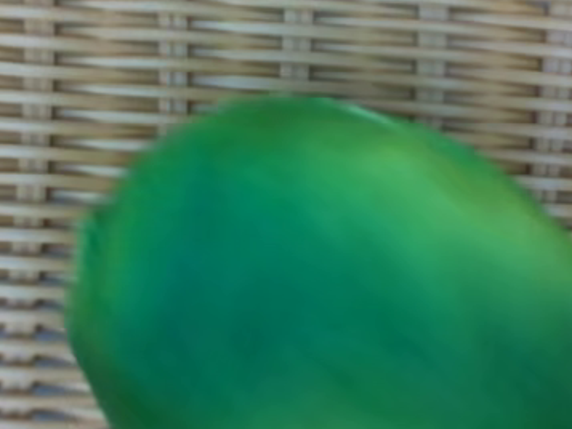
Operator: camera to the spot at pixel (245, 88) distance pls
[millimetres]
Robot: About 190 millimetres
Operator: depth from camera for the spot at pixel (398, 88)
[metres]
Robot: About 0.195 metres
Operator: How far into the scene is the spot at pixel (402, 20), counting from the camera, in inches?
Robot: About 7.6 inches
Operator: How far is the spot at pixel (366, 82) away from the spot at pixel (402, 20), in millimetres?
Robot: About 14 millimetres
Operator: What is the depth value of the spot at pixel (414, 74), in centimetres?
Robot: About 19.5 centimetres
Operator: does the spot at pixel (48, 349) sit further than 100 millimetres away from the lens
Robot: Yes
